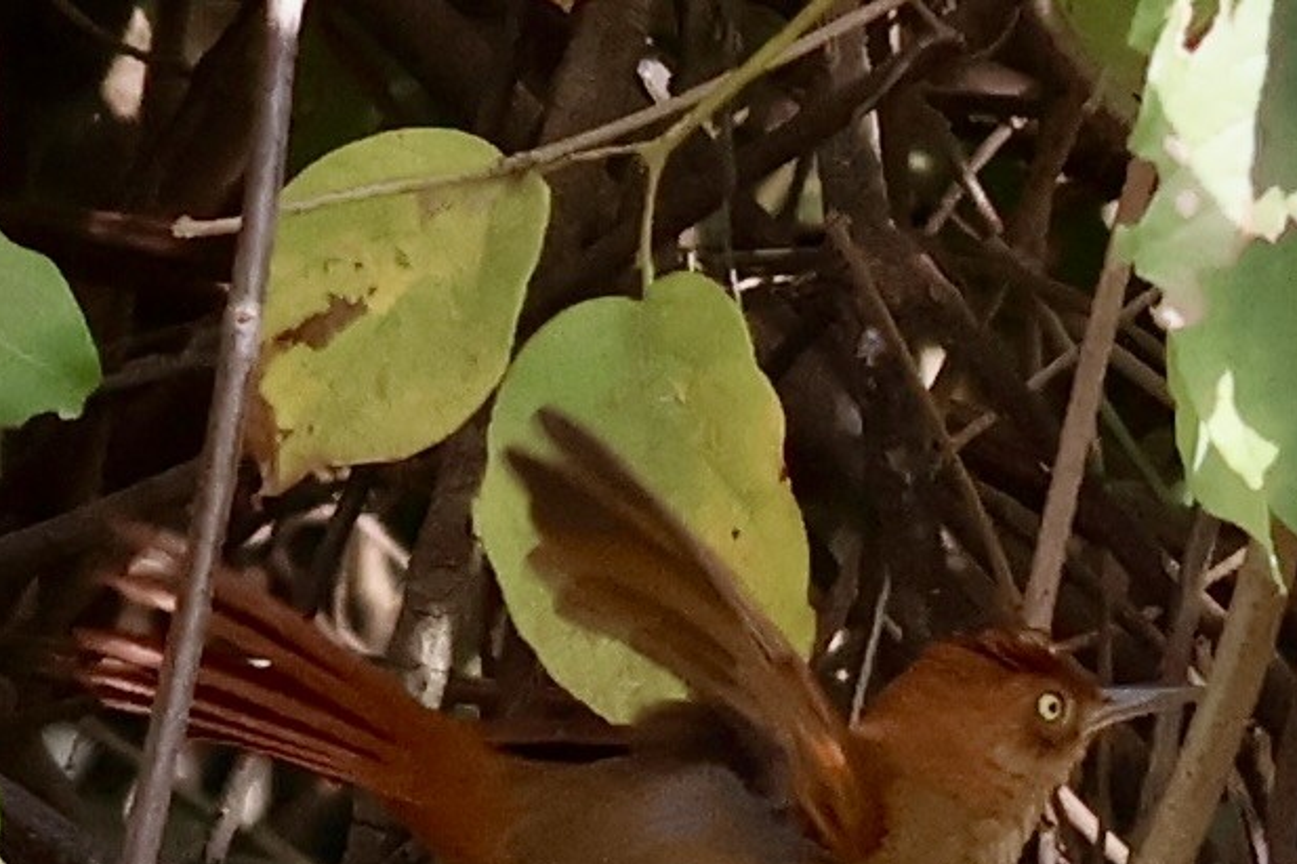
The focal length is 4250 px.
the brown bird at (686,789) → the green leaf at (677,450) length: 18.5 cm
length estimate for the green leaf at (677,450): 7.5 cm
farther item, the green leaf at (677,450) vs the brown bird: the brown bird
